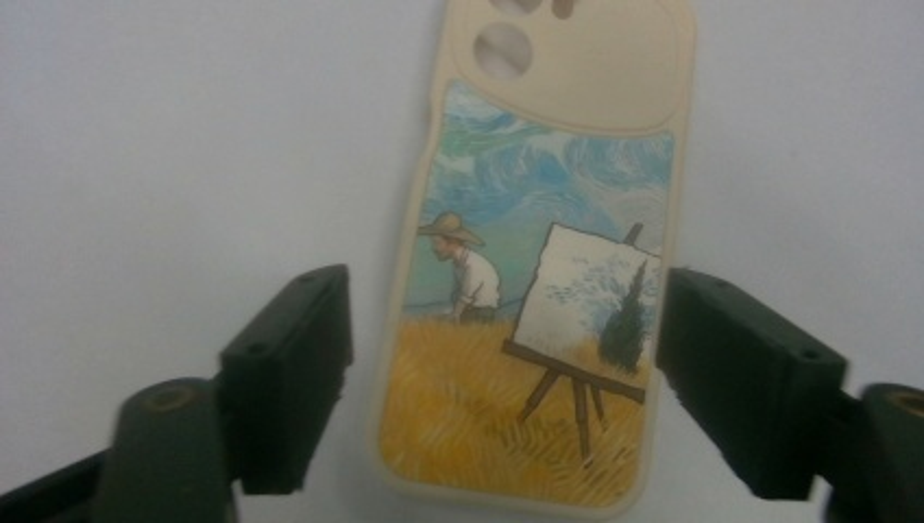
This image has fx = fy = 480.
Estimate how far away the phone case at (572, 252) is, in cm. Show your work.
True size ≈ 7.9 cm
Opposite edges: (403, 231), (667, 264)
Size in pixels = √((667 - 403)² + (264 - 231)²) = 266 px
Distance = focal length × true size / size in pixels = 480 × 7.9 / 266 = 14.3 cm
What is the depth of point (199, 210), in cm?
14.1
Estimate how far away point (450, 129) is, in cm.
14.1
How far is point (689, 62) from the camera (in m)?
0.16
